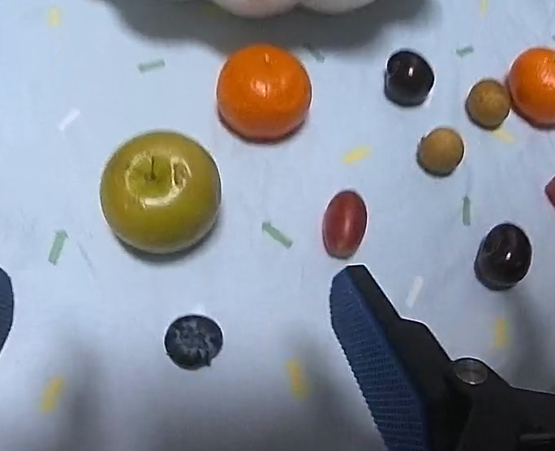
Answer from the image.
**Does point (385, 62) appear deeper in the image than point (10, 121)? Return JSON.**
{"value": true}

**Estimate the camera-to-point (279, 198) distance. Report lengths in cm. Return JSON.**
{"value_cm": 23}

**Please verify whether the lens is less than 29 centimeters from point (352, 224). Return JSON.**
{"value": true}

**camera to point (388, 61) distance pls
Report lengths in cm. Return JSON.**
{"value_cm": 26}

